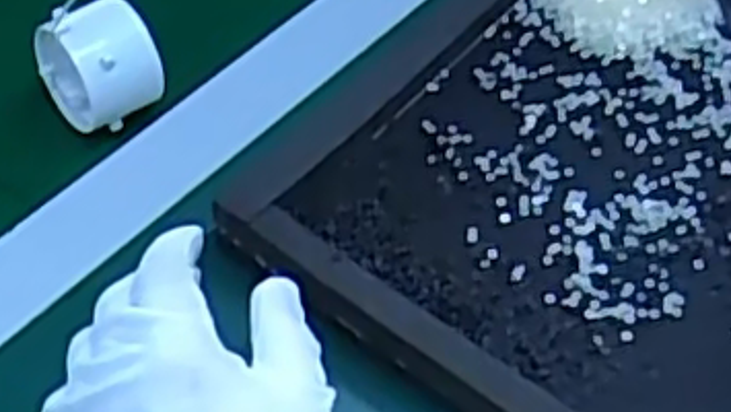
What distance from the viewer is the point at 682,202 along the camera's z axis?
50.1 cm

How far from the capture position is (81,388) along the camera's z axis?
38.4 centimetres

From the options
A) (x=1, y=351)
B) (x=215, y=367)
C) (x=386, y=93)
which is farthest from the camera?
(x=386, y=93)

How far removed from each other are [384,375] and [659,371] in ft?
0.33

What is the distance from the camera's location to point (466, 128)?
0.52 meters

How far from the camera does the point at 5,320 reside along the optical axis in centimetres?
44.5

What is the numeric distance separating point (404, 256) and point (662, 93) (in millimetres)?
155

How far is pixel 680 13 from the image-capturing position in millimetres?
576

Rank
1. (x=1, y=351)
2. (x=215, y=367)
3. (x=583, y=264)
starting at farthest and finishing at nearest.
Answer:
(x=583, y=264) → (x=1, y=351) → (x=215, y=367)

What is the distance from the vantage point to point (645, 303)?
18.34 inches

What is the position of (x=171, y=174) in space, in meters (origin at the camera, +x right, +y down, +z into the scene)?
(-0.080, -0.013, 0.493)

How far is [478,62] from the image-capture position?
1.783 ft

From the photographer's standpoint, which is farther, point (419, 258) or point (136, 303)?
point (419, 258)

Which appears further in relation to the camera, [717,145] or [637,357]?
[717,145]

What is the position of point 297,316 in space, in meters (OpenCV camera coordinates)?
(-0.024, 0.038, 0.420)

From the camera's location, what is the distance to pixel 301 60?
0.54 meters

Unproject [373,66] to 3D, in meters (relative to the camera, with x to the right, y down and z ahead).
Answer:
(0.003, -0.062, 0.545)

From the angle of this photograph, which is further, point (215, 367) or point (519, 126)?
point (519, 126)

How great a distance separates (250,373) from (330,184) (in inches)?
4.61

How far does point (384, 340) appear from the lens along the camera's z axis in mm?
434

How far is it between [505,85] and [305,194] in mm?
120

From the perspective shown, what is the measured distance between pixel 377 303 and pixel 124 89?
0.15 metres

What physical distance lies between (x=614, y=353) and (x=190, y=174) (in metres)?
0.18
